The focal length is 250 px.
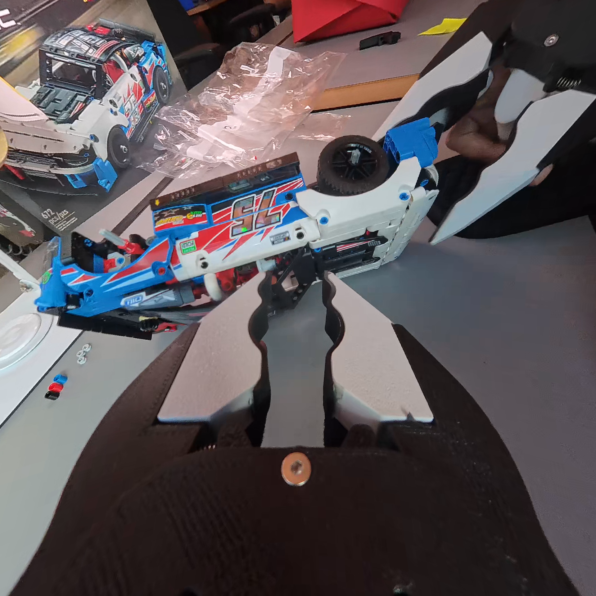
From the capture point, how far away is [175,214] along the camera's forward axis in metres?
0.161

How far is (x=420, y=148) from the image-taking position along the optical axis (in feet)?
0.484

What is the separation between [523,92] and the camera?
0.528 feet

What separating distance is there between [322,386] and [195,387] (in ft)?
0.462

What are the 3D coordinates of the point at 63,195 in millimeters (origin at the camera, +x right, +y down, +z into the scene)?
(-402, -176, 428)

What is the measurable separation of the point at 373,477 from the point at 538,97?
0.238 metres

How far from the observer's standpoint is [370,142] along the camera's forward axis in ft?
0.501

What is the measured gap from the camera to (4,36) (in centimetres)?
32.7

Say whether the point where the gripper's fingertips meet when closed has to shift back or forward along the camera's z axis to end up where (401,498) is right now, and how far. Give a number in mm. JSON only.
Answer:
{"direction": "back", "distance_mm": 106}

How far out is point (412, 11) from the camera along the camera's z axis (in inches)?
26.96

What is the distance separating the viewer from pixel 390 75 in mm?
444

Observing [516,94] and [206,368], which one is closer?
[206,368]

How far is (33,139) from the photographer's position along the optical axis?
0.378 m

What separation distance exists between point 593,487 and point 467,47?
269 mm

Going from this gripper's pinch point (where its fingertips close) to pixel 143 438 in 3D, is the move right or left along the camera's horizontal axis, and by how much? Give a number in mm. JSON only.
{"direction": "left", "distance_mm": 36}

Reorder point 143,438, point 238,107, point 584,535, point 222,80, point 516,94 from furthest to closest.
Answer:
1. point 222,80
2. point 238,107
3. point 516,94
4. point 584,535
5. point 143,438

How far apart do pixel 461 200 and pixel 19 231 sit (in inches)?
25.46

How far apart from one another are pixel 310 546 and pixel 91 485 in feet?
0.148

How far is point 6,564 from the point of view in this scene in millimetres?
173

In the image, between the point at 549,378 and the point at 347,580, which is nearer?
the point at 347,580

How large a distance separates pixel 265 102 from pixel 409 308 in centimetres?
46.4

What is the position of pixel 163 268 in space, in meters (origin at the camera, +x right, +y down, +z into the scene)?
(-0.082, -0.018, 0.152)

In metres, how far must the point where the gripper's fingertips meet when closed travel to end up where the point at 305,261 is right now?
0.021

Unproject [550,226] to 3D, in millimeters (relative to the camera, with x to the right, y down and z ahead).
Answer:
(234, -66, 231)

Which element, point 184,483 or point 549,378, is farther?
point 549,378

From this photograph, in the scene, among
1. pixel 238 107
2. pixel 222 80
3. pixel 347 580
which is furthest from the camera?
pixel 222 80

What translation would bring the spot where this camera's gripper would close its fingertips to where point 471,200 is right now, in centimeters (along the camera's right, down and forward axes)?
(11.1, -4.8, 0.8)
